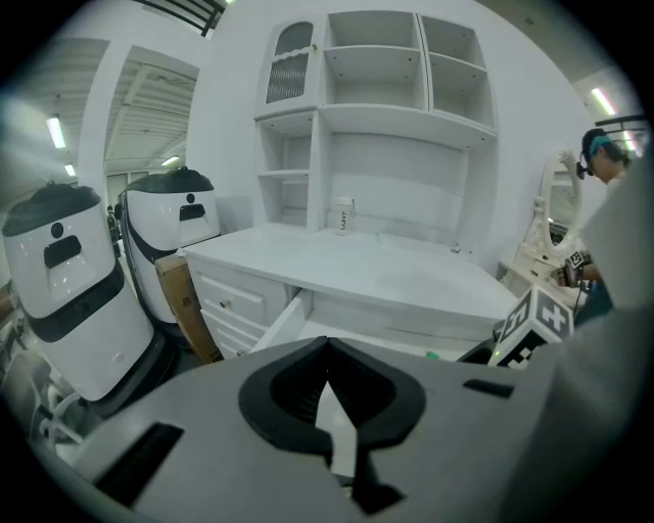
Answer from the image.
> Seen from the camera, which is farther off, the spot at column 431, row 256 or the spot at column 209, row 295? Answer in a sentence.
In terms of distance to the camera, between the spot at column 431, row 256 and the spot at column 209, row 295 the larger belongs to the spot at column 431, row 256.
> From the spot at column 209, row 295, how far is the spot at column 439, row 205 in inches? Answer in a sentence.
From the spot at column 209, row 295 to the spot at column 439, row 205 it is 41.5 inches.
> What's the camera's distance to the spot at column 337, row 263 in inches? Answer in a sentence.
The z-distance from the camera to the spot at column 337, row 263 is 15.0 inches.
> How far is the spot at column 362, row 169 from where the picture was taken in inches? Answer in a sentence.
The spot at column 362, row 169 is at a depth of 27.8 inches.
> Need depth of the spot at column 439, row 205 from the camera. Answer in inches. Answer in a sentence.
As far as I can tell, the spot at column 439, row 205 is 25.7 inches from the camera.
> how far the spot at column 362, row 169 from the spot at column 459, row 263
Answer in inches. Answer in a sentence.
The distance of the spot at column 362, row 169 from the spot at column 459, row 263 is about 24.2 inches.
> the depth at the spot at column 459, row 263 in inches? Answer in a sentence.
The z-distance from the camera to the spot at column 459, row 263 is 18.3 inches.
